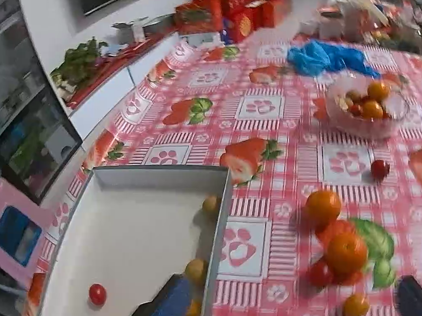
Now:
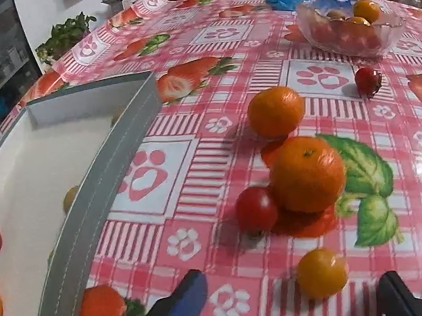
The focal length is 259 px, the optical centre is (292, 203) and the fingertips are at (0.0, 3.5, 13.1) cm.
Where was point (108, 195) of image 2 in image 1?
[217, 264]
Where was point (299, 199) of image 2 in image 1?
[343, 267]
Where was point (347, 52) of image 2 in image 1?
[364, 135]
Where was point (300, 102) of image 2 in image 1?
[339, 202]
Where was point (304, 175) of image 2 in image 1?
[347, 258]
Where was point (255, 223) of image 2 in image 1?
[321, 282]
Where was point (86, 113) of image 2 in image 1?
[157, 185]
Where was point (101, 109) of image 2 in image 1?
[173, 185]
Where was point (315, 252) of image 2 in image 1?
[353, 296]
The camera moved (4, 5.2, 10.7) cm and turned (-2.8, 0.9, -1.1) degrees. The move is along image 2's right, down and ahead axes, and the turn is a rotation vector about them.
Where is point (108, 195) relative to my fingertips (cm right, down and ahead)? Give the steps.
Match in image 1: (217, 264)
Lens distortion: too large to triangulate
Estimated depth ≈ 13.5 cm
Right of the camera ≈ -11.7 cm
Down from the camera ≈ -0.6 cm
Offset = (right, down, depth) - fingertips = (-11.7, -0.6, 13.5) - (0.0, 3.5, 13.1) = (-11.7, -4.1, 0.4) cm
Would closing now pinch that exact spot? no
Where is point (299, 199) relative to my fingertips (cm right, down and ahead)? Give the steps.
Match in image 1: (343, 267)
Lens distortion: too large to triangulate
Estimated depth ≈ 12.5 cm
Right of the camera = (x - centre x) × depth / focal length = (299 - 292) × 12.5 / 259 = 0.3 cm
Down from the camera = (y - centre y) × depth / focal length = (199 - 203) × 12.5 / 259 = -0.2 cm
Offset = (right, down, depth) - fingertips = (0.3, -0.2, 12.5) - (0.0, 3.5, 13.1) = (0.3, -3.7, -0.6) cm
Would closing now pinch that exact spot? no
